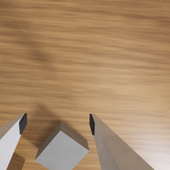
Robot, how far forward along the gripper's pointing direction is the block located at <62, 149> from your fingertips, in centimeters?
around 1.6 cm
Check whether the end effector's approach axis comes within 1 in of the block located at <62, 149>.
nope
